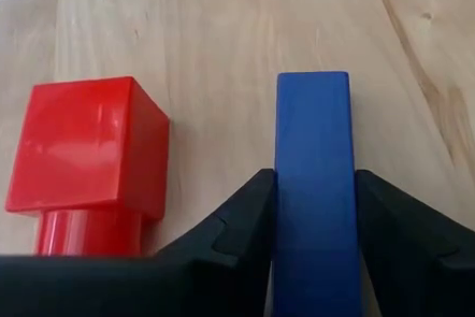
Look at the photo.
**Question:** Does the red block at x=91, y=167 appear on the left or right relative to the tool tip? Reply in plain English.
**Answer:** Left for the red block at x=91, y=167.

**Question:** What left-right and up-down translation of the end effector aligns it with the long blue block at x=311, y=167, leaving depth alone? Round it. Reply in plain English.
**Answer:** About 0.00 metres left and 0.01 metres up.

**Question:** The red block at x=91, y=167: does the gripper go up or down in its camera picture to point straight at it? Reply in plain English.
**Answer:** Up.

